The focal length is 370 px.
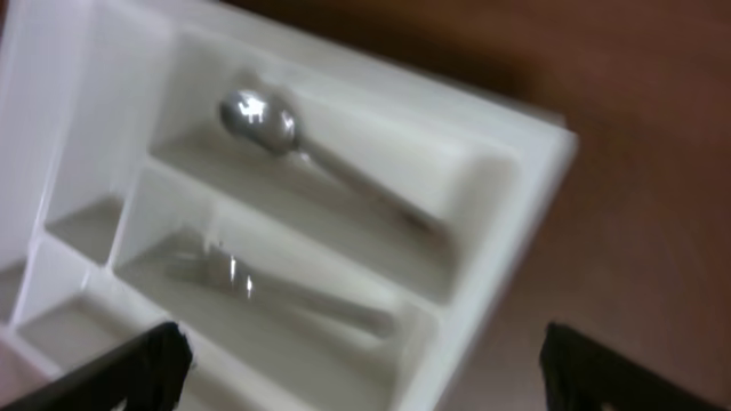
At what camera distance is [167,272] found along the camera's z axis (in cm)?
32.1

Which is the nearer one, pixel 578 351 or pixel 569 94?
pixel 578 351

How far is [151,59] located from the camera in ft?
0.959

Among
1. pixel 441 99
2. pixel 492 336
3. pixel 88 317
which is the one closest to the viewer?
pixel 441 99

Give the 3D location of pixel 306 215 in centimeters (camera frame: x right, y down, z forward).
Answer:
(-4.2, 0.8, 28.2)

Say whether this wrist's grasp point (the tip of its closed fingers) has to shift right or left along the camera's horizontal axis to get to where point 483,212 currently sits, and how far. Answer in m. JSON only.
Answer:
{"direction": "right", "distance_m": 0.074}

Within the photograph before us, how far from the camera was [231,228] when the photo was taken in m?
0.316

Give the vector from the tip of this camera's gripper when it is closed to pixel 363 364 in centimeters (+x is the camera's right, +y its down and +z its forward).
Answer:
(0.1, 8.6, 18.3)

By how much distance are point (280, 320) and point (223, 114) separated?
0.173 meters

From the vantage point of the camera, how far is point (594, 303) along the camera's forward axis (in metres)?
0.231

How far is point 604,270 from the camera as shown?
8.98 inches

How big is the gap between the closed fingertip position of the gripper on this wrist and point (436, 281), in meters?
0.146

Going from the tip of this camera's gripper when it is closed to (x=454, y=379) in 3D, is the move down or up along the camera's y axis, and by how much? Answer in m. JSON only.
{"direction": "down", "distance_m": 0.089}

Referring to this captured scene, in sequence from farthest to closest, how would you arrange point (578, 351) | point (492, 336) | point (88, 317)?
point (88, 317) → point (492, 336) → point (578, 351)

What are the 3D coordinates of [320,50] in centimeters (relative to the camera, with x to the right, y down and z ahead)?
(-2.7, -10.1, 24.3)

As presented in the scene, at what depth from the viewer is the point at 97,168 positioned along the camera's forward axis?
32.7 centimetres

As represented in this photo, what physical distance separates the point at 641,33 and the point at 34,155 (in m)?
0.500

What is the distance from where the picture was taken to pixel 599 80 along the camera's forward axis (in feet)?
0.739

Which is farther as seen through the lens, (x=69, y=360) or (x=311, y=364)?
(x=69, y=360)

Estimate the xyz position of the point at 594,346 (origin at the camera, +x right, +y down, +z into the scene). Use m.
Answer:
(0.049, 0.030, 0.077)

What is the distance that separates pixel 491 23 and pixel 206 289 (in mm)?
305

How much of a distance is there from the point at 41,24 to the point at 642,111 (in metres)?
0.467

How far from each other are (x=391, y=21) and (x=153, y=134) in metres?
0.197

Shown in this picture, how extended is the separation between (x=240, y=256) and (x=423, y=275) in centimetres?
16.1

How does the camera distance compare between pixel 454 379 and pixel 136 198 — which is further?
pixel 136 198

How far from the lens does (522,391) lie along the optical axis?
24.6cm

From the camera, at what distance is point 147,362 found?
0.077 m
